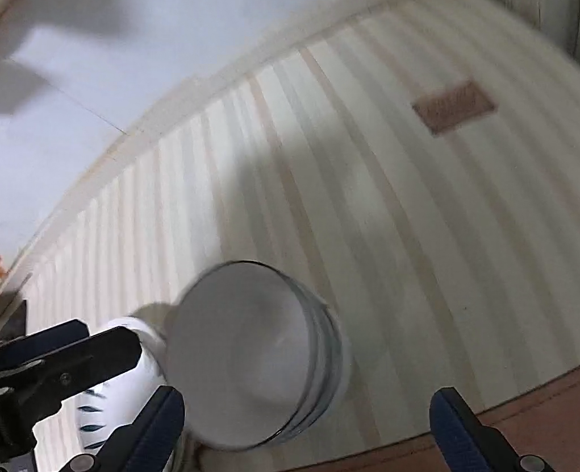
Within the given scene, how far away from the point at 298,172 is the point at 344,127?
0.211ft

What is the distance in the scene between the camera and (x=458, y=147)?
10.75 inches

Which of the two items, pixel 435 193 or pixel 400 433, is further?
pixel 435 193

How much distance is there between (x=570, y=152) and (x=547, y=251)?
0.10 m

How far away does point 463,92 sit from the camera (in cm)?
28.8

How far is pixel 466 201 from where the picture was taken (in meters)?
0.25

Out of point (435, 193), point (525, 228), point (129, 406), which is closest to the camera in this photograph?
point (525, 228)

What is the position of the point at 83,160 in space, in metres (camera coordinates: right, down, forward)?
(-0.331, -0.135, 0.488)

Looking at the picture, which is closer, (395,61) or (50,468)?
(395,61)

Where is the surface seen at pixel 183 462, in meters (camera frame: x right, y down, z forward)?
(-0.102, 0.204, 0.264)

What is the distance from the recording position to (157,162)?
47.8 cm

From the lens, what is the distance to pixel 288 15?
0.39 metres

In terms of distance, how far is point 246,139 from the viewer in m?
0.40

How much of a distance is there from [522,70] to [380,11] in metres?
0.20

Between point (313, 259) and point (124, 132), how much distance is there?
14.62 inches

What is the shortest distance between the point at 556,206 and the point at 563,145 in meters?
0.06

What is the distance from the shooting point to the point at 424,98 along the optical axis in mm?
306

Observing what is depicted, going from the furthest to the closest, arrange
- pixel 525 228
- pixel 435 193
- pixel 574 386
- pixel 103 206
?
pixel 103 206, pixel 435 193, pixel 525 228, pixel 574 386

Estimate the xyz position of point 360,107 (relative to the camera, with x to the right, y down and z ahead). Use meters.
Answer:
(0.069, -0.133, 0.337)

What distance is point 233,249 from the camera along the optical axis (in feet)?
1.14

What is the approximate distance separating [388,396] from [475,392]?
0.212 ft

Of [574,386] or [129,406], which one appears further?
[129,406]

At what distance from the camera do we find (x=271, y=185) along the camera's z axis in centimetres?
35.3
